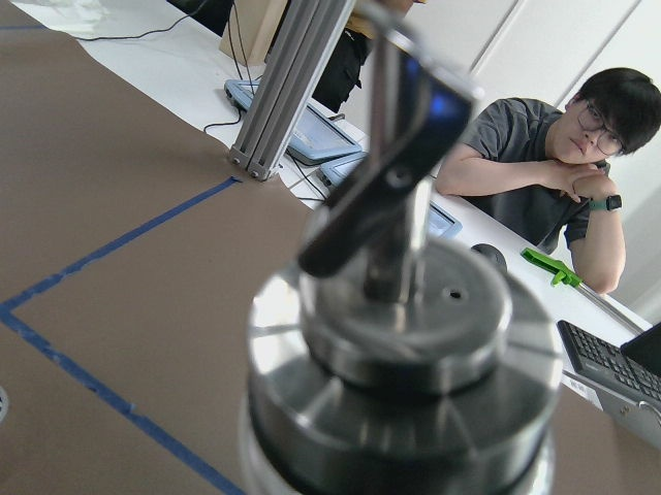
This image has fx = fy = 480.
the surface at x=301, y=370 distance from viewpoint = 0.14 m
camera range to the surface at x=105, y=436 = 0.33 m
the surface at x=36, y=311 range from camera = 0.38 m
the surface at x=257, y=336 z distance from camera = 0.15 m
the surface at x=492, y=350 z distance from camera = 0.13 m
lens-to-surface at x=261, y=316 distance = 0.15 m
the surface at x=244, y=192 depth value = 0.64 m
